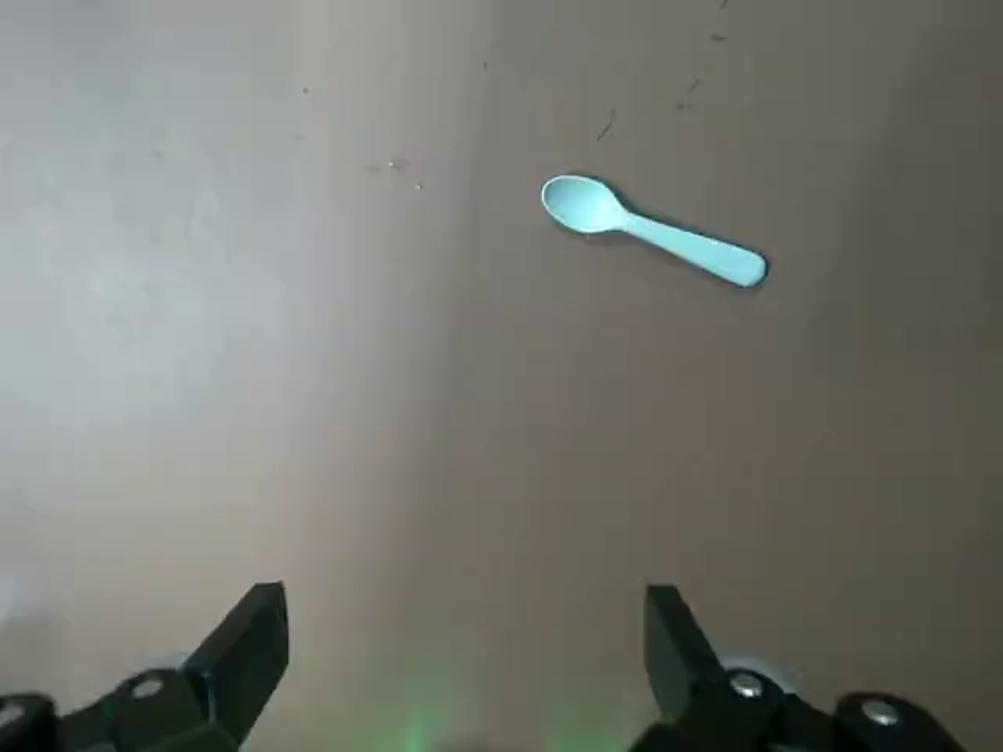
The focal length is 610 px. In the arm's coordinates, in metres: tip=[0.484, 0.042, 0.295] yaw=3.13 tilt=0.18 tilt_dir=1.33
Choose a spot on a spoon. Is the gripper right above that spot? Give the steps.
Spoon: at (580, 202)
Going straight down, the gripper lands at: (510, 336)
Offset right in the image ≈ 0.046 m
Offset up in the image ≈ 0.092 m
Image right, in the arm's axes = (cos(yaw), sin(yaw)) = (cos(3.13), sin(3.13)) = (-1.000, 0.012)
Image up, in the arm's axes = (-sin(yaw), cos(yaw)) = (-0.012, -1.000)
Move = offset right × image right + offset up × image up = 0.046 × (-1.000, 0.012) + 0.092 × (-0.012, -1.000) = (-0.047, -0.091) m
Goal = tip + move = (0.484, 0.042) + (-0.047, -0.091) = (0.437, -0.049) m
Length of the move = √((-0.047)² + (-0.091)²) = 0.102 m
Lined up (within 0.02 m)? 0.102 ≥ 0.02, so no
